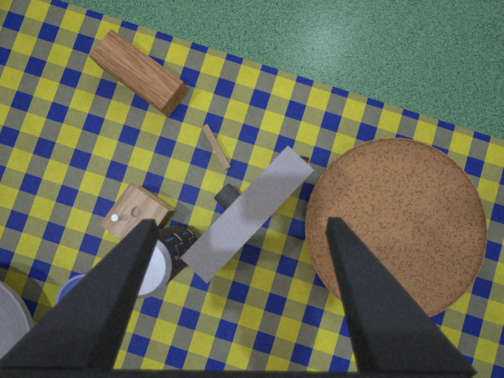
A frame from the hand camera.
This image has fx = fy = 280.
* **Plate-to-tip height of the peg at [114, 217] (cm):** 1.2 cm
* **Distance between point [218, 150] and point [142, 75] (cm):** 13.0 cm
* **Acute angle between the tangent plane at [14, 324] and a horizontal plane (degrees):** 4°
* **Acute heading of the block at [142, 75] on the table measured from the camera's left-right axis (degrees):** 37°
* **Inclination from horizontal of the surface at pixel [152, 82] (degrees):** 0°
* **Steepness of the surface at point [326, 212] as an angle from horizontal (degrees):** 0°
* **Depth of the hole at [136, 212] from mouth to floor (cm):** 0.4 cm
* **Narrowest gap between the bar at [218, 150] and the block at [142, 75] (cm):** 4.6 cm
